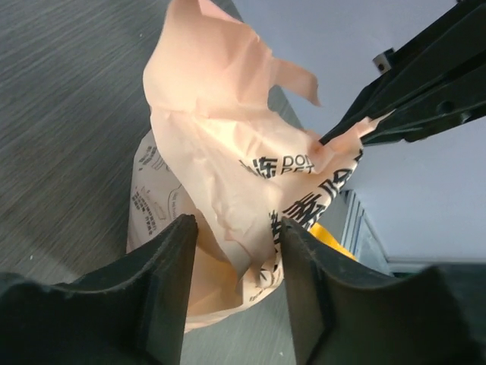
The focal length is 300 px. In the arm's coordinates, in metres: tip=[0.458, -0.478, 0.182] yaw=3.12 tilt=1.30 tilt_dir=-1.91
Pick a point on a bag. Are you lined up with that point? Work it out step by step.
Bag: at (218, 159)
Where the gripper would land, going straight down: (236, 220)
Error right in the image ≈ -0.019 m
Error up in the image ≈ 0.027 m
Image right, in the arm's axes = (cos(yaw), sin(yaw)) = (cos(3.12), sin(3.12)) = (-1.000, 0.022)
Image up, in the arm's axes = (-sin(yaw), cos(yaw)) = (-0.022, -1.000)
Move = error right × image right + error up × image up = -0.019 × (-1.000, 0.022) + 0.027 × (-0.022, -1.000) = (0.018, -0.027) m
Target = tip + move = (0.458, -0.478) + (0.018, -0.027) = (0.476, -0.505) m
Length of the move = √(0.018² + (-0.027)²) = 0.032 m
Lined up (within 0.02 m)? 0.032 ≥ 0.02, so no
